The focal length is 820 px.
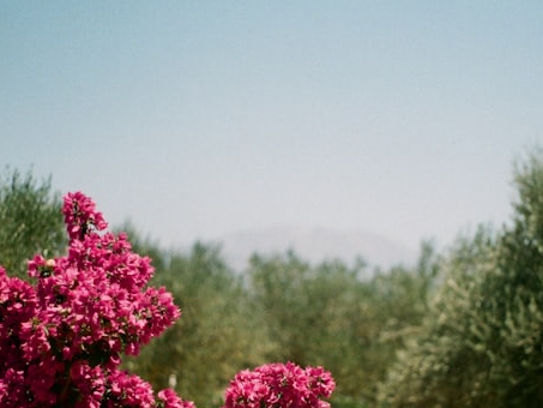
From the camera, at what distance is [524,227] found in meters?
16.5

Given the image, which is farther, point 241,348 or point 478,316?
point 241,348

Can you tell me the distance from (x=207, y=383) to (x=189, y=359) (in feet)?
3.38

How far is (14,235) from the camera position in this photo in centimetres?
1289

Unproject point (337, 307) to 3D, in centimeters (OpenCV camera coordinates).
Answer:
(255, 399, 3113)

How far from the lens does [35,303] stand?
514 cm

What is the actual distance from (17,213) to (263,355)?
16983 mm

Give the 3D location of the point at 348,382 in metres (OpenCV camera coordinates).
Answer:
(2.84, 6.57, 29.69)

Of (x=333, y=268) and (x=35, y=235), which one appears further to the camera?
(x=333, y=268)

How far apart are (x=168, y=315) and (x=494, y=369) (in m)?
11.3

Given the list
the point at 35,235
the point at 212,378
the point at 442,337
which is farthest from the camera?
the point at 212,378

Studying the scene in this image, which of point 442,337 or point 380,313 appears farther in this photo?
point 380,313

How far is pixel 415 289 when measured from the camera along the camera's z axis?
3018 cm

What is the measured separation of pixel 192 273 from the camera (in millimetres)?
27353

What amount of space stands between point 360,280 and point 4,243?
2169 centimetres

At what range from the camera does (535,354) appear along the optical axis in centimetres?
1480

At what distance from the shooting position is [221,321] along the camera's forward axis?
25.6m

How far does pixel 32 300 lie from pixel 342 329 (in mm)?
26342

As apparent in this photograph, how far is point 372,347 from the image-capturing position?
2992 cm

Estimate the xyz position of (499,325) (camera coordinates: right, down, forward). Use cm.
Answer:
(448, 239, 1563)

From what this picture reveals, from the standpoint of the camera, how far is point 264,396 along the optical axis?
5.39 metres

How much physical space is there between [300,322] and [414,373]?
12567 millimetres

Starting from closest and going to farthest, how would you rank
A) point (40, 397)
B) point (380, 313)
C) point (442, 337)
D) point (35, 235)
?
1. point (40, 397)
2. point (35, 235)
3. point (442, 337)
4. point (380, 313)
